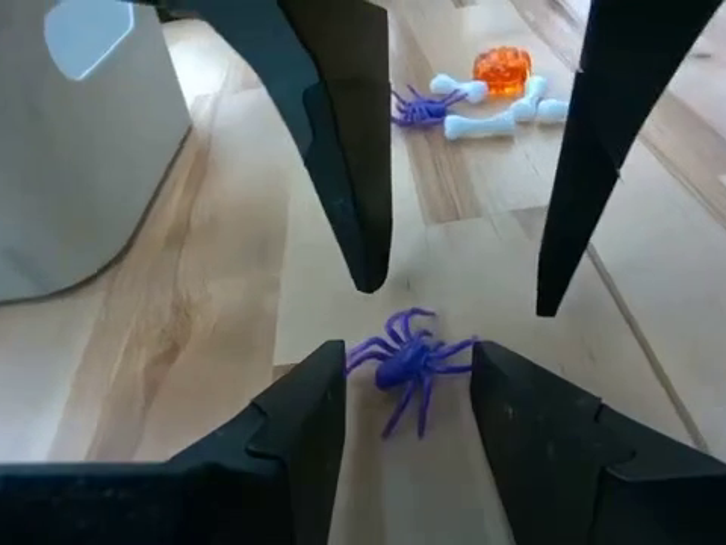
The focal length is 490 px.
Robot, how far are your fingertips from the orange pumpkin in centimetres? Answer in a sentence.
The distance from the fingertips to the orange pumpkin is 14.2 cm.
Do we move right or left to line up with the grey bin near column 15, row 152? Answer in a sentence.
Aligning the TCP with the grey bin requires a shift to the left.
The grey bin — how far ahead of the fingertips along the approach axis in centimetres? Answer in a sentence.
Counting only the direction the gripper points, the grey bin is ahead of the jaw tips by 3.3 cm.
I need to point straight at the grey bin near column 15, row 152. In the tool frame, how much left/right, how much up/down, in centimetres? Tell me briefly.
Move the gripper 10.2 cm left and 4.3 cm up.
